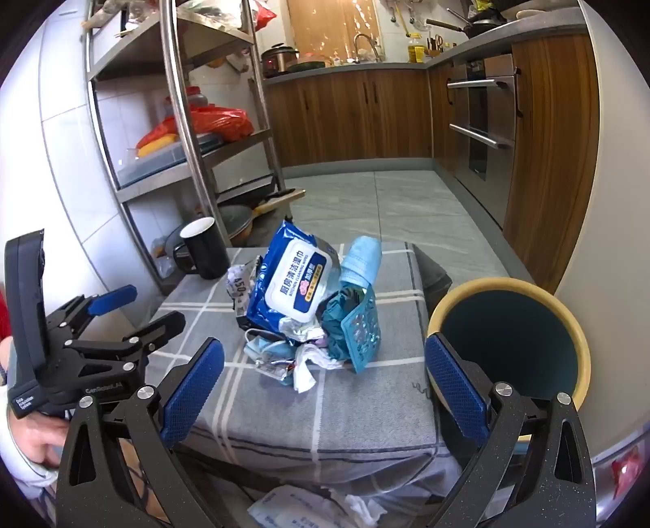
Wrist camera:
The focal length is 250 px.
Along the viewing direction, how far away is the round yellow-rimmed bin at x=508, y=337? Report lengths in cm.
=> I'd say 34.3 cm.
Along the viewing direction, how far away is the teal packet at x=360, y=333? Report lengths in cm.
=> I'd say 26.5 cm.
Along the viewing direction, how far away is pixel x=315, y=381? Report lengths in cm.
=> I'd say 28.8 cm.
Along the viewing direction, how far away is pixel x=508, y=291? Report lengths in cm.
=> I'd say 31.7 cm.
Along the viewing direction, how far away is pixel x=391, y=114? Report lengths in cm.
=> I'd say 138.5 cm.
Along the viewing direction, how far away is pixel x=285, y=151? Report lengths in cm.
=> I'd say 166.0 cm.
